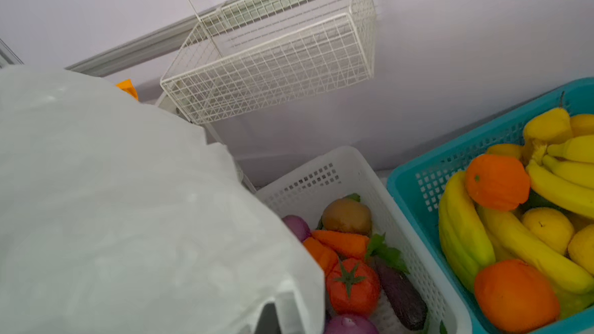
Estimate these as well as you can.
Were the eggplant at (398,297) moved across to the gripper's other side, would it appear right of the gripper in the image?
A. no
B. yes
A
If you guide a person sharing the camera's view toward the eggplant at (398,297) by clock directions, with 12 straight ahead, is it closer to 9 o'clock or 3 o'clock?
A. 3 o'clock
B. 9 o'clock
A
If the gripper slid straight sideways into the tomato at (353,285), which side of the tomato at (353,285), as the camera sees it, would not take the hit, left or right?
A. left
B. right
B
